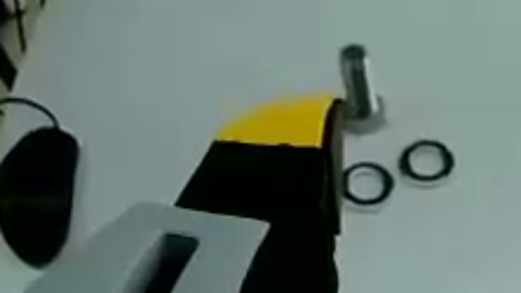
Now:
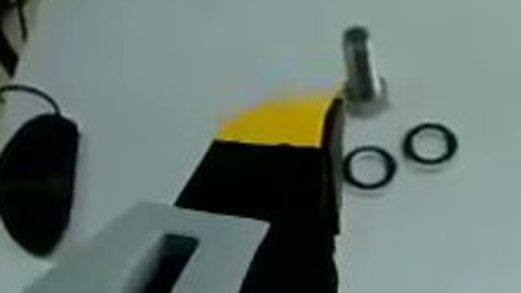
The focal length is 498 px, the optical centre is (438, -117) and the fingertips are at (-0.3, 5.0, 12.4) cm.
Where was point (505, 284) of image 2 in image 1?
out of view
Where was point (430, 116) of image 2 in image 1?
[427, 133]
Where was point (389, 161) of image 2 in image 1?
[386, 178]
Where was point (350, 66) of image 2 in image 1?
[347, 83]
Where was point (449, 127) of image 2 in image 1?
[446, 145]
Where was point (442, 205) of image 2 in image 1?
[440, 218]
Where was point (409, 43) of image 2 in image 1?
[408, 58]
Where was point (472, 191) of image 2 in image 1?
[470, 204]
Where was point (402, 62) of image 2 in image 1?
[401, 78]
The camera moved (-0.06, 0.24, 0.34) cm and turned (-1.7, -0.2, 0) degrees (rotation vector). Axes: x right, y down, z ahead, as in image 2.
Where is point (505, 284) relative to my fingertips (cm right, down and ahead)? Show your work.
Same point in image 1: out of view, so can't triangulate
Depth: about 20.3 cm
Right of the camera: about 3.6 cm
Down from the camera: about 21.7 cm
Offset = (right, down, depth) - fingertips = (3.6, 21.7, 20.3) - (-0.3, 5.0, 12.4) = (3.9, 16.7, 7.9) cm
If I closed now, would that point be between the fingertips? no
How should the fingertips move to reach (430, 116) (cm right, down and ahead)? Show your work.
Same point in image 1: (427, 133)
Lens distortion: too large to triangulate
Depth: about 31.1 cm
Right of the camera: about -0.5 cm
Down from the camera: about 15.7 cm
Offset = (right, down, depth) - fingertips = (-0.5, 15.7, 31.1) - (-0.3, 5.0, 12.4) = (-0.2, 10.7, 18.7) cm
If I closed now, would that point be between the fingertips? no
